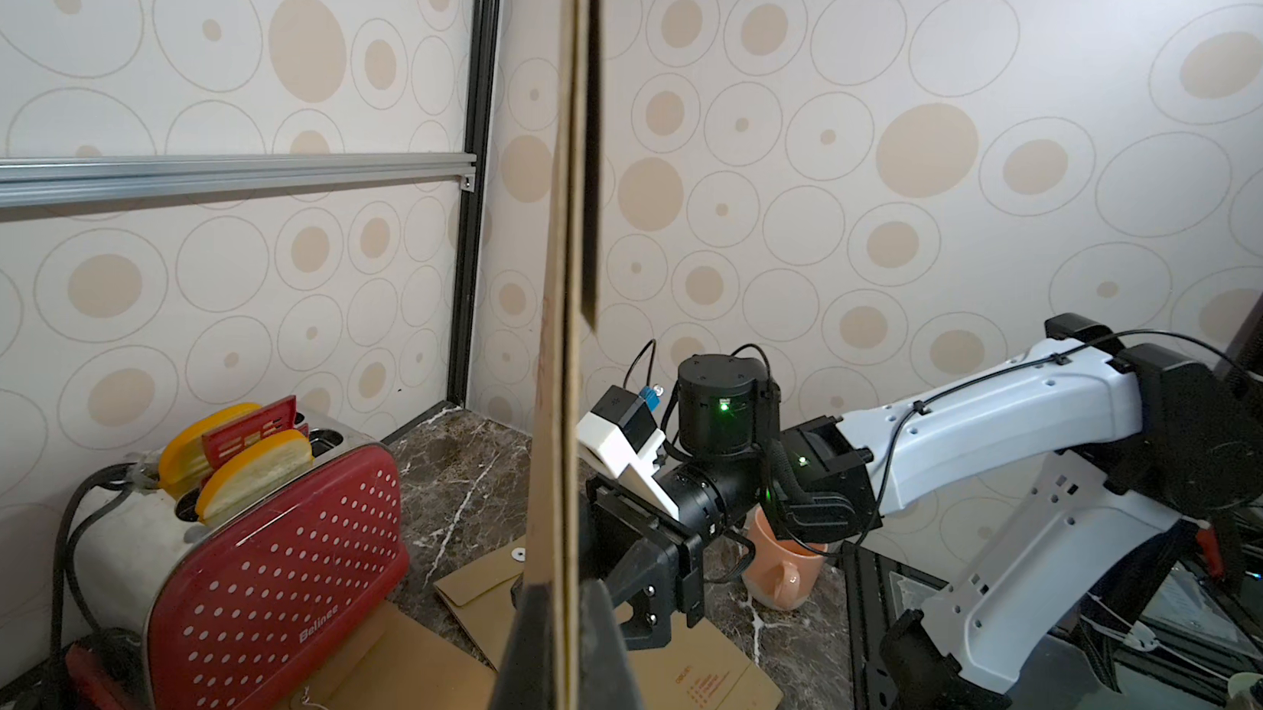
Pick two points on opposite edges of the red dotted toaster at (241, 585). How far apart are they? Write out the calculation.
True size ≈ 21.8 cm
Edge pixels: (156, 490), (315, 668)
Size in pixels = √((315 - 156)² + (668 - 490)²) = 239 px
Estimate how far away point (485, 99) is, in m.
0.88
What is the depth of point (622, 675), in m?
0.07
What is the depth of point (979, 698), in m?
0.45
